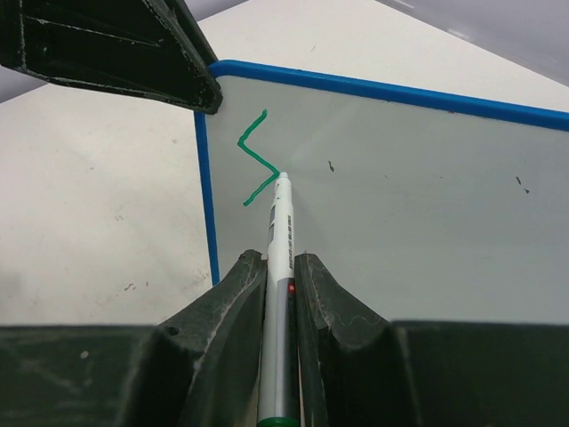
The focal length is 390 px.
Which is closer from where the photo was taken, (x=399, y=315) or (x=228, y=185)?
(x=228, y=185)

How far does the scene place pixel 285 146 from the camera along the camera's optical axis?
18.9 cm

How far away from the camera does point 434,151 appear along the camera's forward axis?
0.17 meters

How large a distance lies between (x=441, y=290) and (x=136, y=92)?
19.3 centimetres

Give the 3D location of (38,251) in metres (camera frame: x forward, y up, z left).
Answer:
(0.376, -0.037, 0.240)

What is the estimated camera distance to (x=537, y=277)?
197 mm

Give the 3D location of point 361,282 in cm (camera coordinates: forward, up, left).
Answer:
(22.8, -4.1, -4.6)

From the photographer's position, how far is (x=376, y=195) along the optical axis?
190mm

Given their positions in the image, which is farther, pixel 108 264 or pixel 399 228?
pixel 108 264

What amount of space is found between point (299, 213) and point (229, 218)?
4.5 centimetres

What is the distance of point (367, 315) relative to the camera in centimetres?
8.4

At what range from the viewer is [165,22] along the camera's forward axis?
155 millimetres

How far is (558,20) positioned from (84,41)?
623 mm

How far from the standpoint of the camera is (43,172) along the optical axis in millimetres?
441

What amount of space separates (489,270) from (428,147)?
0.09m

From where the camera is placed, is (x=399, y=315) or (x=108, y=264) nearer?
(x=399, y=315)

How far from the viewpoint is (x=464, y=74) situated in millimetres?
542

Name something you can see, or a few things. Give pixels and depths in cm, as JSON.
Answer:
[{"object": "green stroke", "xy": [256, 156], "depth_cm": 19.8}, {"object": "white marker", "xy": [280, 241], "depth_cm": 14.7}]
